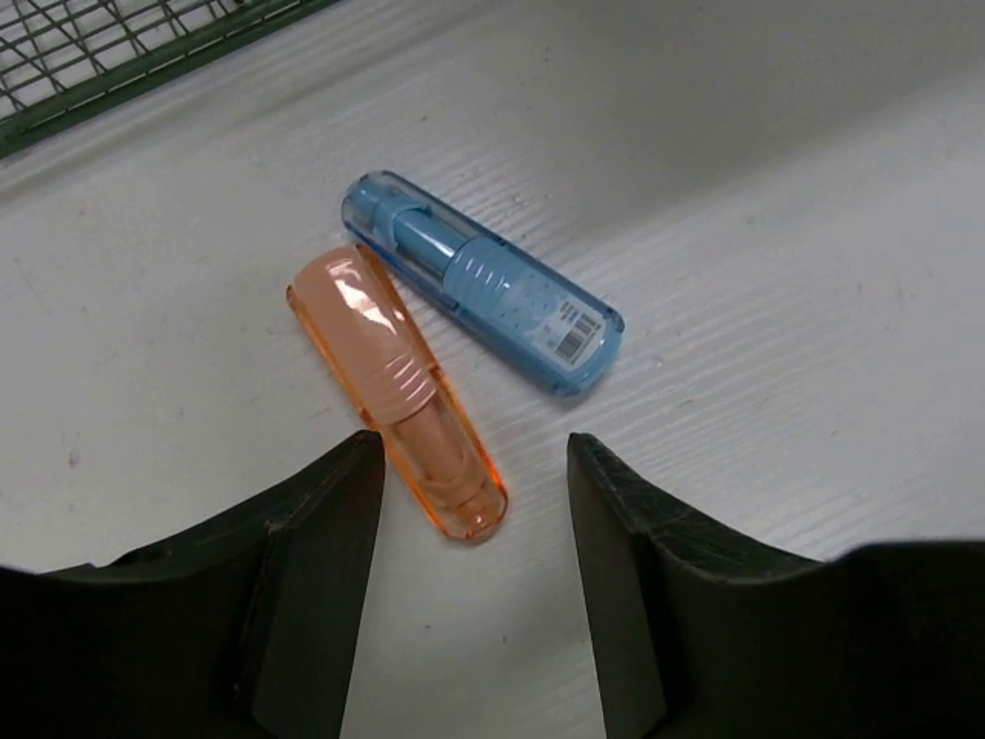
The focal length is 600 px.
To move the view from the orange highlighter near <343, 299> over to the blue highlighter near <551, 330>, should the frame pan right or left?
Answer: Right
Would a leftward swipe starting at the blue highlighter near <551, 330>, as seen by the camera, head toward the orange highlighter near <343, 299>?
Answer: Yes
